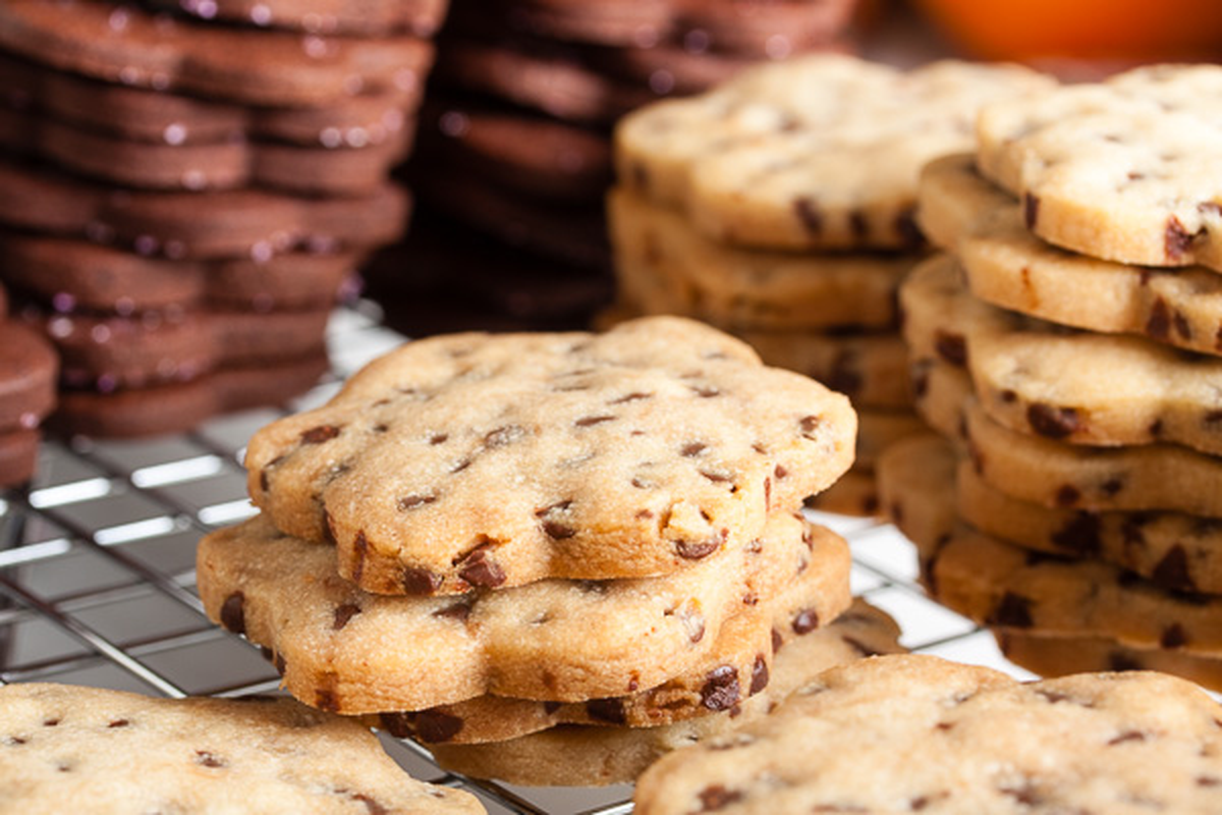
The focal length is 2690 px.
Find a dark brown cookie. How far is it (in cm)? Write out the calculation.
Location: (184, 400)
Edges: (51, 424), (324, 371)
Span in pixels = √((324 − 51)² + (424 − 371)²) = 278 px
Actual span ≈ 4.4 cm
Depth = focal length × actual span ÷ span in pixels = 2690 × 4.4 ÷ 278 = 42.6 cm
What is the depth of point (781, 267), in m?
0.400
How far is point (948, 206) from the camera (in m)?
0.364
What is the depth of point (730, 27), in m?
0.453
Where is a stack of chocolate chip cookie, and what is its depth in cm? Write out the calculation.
Location: (546, 545)
Edges: (198, 569), (840, 538)
Span in pixels = √((840 − 198)² + (569 − 538)²) = 643 px
Actual span ≈ 7.5 cm
Depth = focal length × actual span ÷ span in pixels = 2690 × 7.5 ÷ 643 = 31.4 cm
